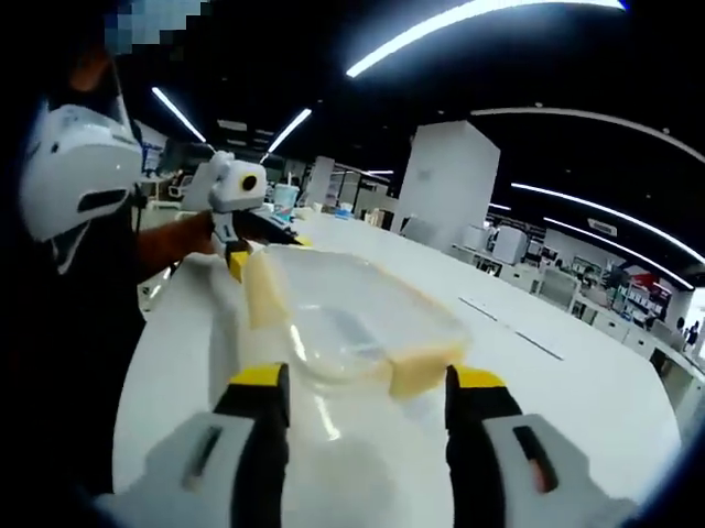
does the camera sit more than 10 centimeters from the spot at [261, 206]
yes
